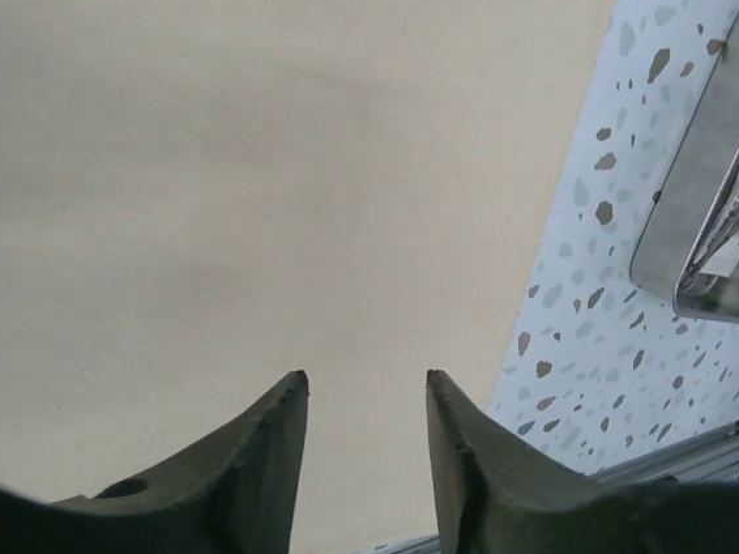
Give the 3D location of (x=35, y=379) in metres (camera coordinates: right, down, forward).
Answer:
(-0.143, 0.044, 0.223)

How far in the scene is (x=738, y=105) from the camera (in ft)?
1.106

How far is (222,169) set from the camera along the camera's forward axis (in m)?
0.226

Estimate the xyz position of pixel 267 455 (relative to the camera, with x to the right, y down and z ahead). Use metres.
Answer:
(-0.018, 0.032, 0.091)

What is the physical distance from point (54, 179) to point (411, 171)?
0.160 meters

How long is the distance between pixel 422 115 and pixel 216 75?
4.00 inches

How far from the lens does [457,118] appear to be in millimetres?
270

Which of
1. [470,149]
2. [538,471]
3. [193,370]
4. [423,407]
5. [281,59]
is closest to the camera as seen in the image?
[538,471]

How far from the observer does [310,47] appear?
0.224 metres

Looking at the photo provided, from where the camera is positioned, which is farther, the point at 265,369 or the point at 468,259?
the point at 468,259

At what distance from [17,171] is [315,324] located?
0.477 ft

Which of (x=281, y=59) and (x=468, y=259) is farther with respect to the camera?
(x=468, y=259)

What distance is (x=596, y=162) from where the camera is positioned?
0.336 metres

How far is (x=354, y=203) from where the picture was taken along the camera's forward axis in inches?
10.28

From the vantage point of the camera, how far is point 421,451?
0.355 metres

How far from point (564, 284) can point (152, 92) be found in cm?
29.2

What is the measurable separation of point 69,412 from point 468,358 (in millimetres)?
230

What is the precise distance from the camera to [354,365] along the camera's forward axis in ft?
0.981

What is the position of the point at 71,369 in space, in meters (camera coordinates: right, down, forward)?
(-0.131, 0.041, 0.228)

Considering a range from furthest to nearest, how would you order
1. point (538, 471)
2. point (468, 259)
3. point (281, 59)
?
1. point (468, 259)
2. point (281, 59)
3. point (538, 471)

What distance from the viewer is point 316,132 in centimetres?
23.9

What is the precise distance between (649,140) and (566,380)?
0.197m

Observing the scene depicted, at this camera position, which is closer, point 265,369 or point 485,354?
point 265,369
